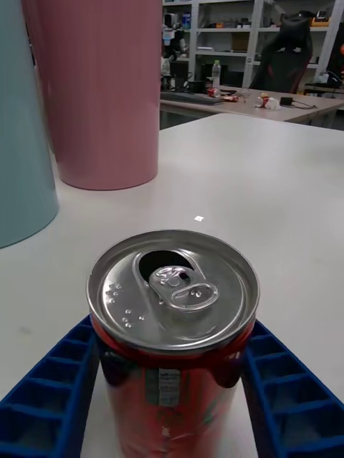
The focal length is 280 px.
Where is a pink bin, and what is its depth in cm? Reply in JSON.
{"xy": [100, 79], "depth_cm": 30.1}
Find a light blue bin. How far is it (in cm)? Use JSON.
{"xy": [28, 195], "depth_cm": 26.5}
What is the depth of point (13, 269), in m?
0.240
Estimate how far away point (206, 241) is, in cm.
11.9
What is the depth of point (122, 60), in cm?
29.9
